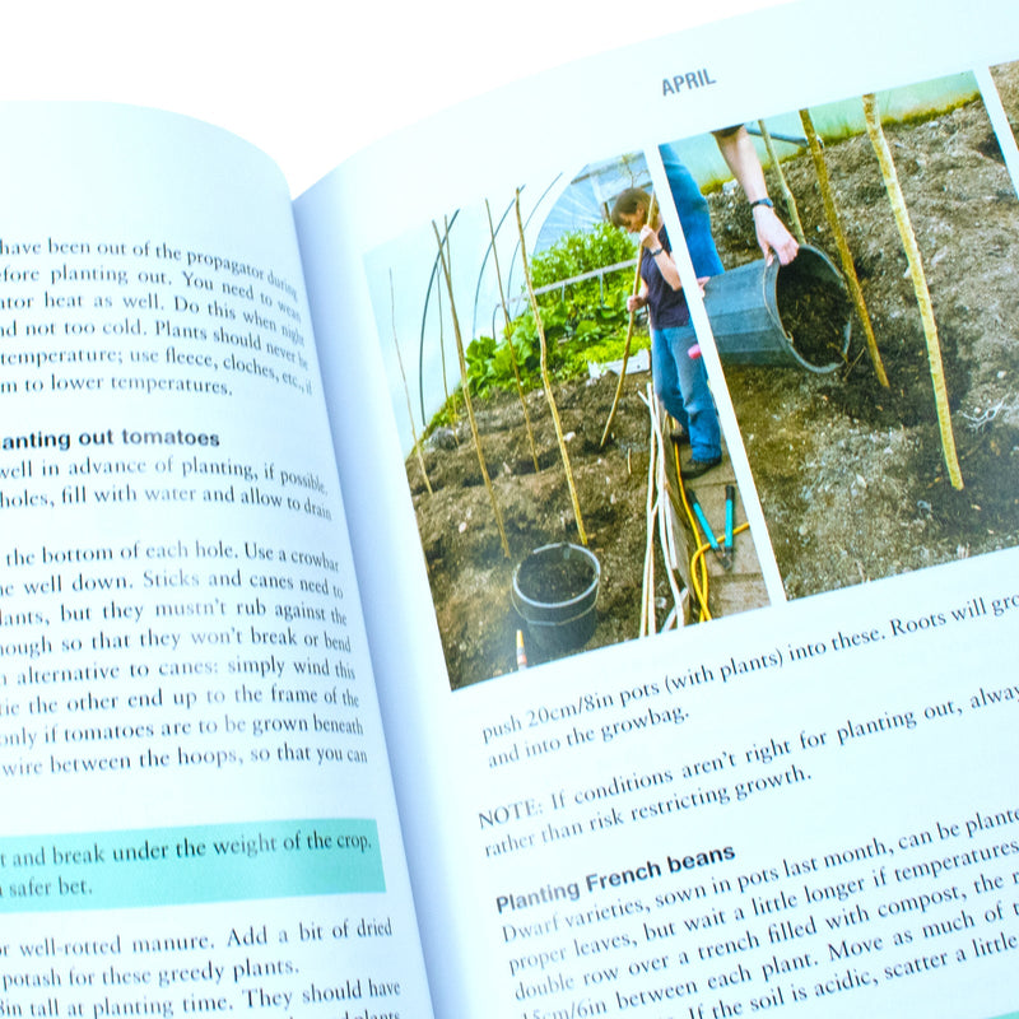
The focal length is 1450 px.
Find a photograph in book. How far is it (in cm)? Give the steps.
Pixel: (553, 428)
Endpoints: (499, 195), (603, 642)
Apparent size = √((603 - 499)² + (642 - 195)²) = 459 px
True size ≈ 8.8 cm
Depth = focal length · true size / apparent size = 1450 · 8.8 / 459 = 27.8 cm
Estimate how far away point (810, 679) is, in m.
0.263
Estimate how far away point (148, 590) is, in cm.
25.5
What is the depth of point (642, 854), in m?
0.258
